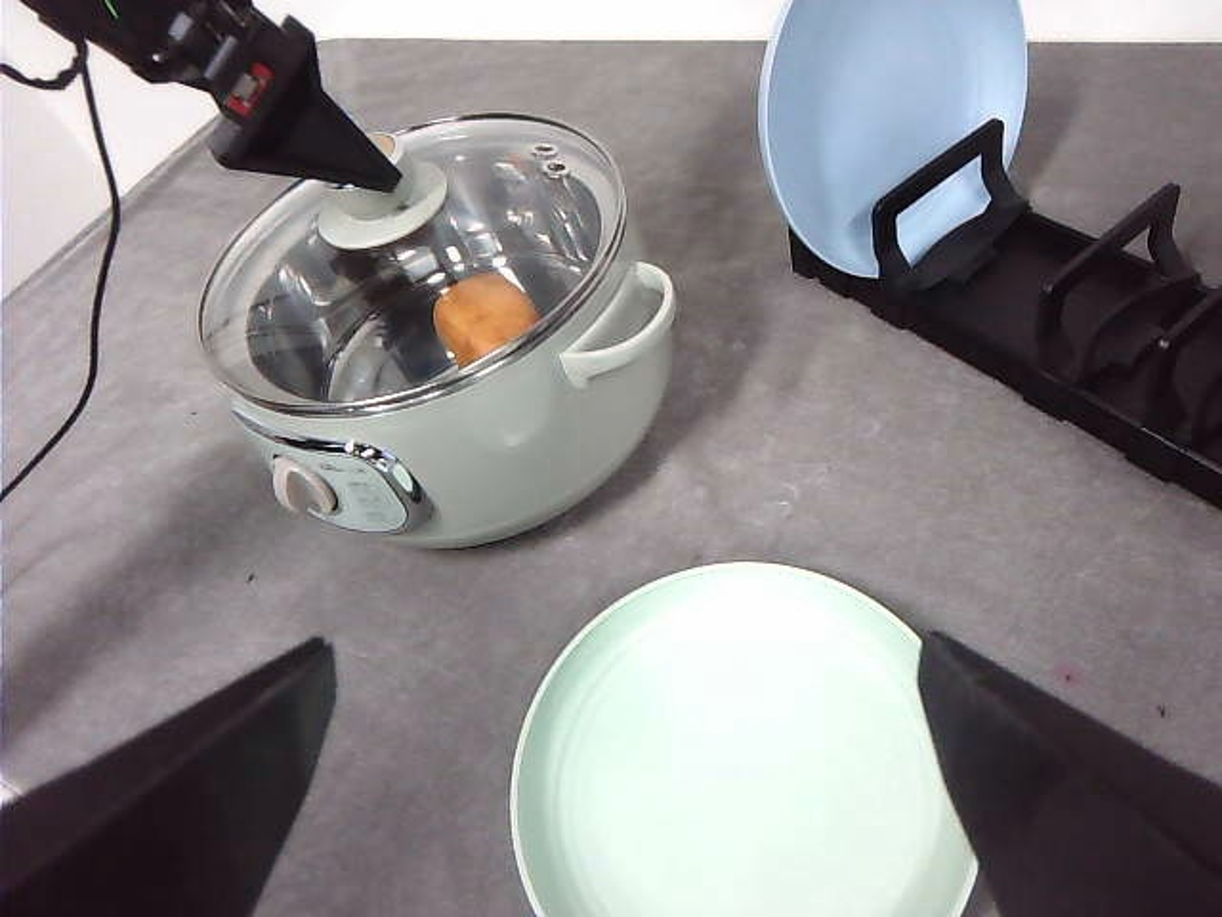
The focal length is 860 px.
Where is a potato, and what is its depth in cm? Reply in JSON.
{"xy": [485, 316], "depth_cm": 47.6}
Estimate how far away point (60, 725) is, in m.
0.493
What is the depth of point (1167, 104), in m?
0.607
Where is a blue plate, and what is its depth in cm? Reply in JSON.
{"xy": [890, 106], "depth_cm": 52.6}
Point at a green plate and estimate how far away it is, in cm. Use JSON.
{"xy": [743, 755], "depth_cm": 38.7}
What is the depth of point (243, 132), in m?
0.387
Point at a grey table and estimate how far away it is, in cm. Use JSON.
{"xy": [802, 459], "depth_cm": 49.0}
